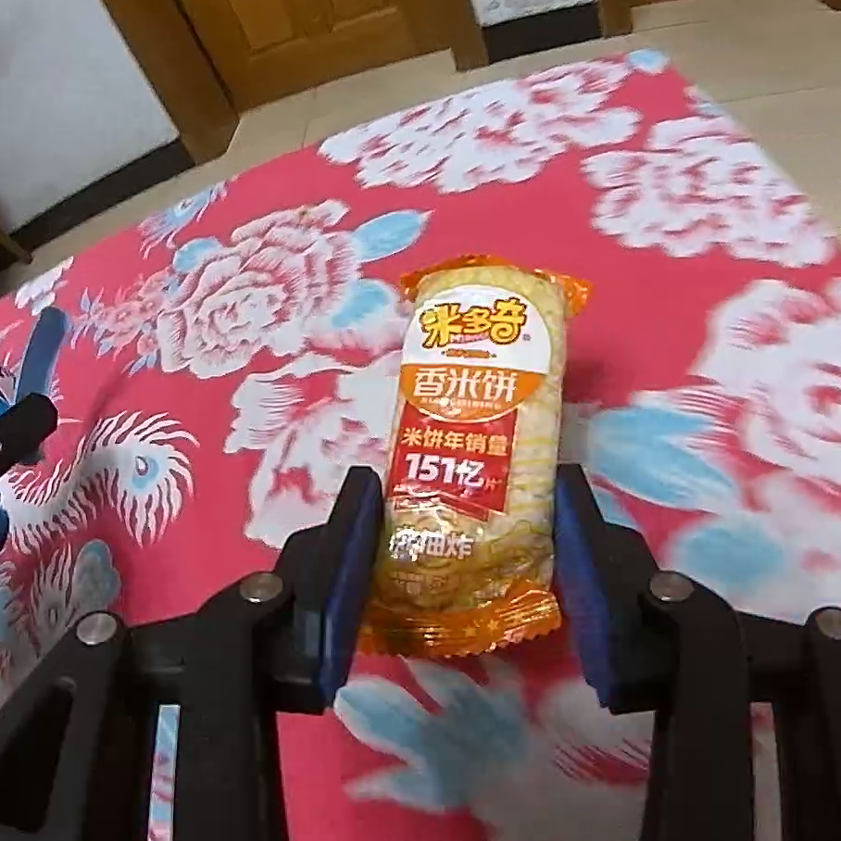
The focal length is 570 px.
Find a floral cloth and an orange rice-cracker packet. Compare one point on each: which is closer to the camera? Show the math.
Floral cloth: pixel (755, 414), depth ≈ 16.0 cm
Orange rice-cracker packet: pixel (461, 577), depth ≈ 10.4 cm
Depths: 10.4 < 16.0
Closer to the camera: orange rice-cracker packet
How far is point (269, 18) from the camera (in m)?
1.56
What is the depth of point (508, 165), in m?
0.27
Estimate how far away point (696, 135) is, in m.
0.25
